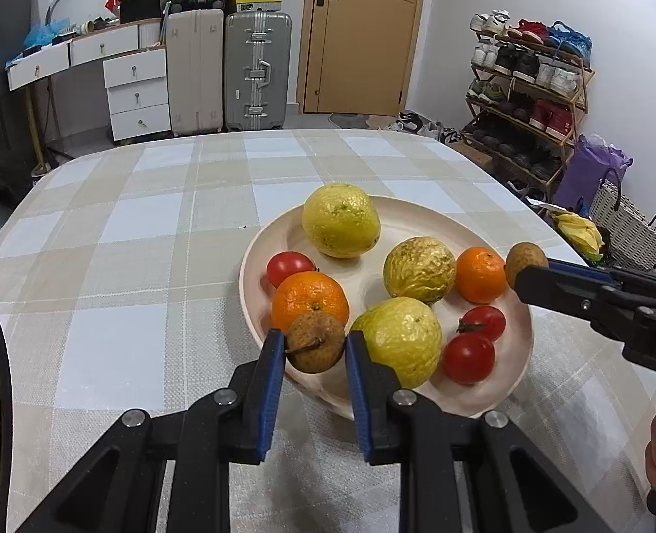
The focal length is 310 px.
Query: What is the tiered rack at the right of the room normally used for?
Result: It is used for storing shoes.
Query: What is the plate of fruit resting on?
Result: It is resting on a table covered with a checked cloth.
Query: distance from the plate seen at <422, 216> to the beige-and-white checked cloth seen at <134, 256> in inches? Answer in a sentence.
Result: The vector from the plate seen at <422, 216> to the beige-and-white checked cloth seen at <134, 256> has a length of 11.2 inches.
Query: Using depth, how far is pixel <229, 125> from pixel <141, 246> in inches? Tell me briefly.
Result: The distance from pixel <229, 125> to pixel <141, 246> is 58.6 inches.
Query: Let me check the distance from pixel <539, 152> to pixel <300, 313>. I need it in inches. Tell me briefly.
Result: Going straight from pixel <539, 152> to pixel <300, 313> covers 74.9 inches.
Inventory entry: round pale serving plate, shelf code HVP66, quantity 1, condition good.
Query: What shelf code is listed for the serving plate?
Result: The shelf code listed for the serving plate is HVP66.
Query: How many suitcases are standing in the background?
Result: Two suitcases.
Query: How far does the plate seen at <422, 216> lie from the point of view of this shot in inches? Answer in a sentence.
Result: The plate seen at <422, 216> appears at a camera distance of 12.0 inches.
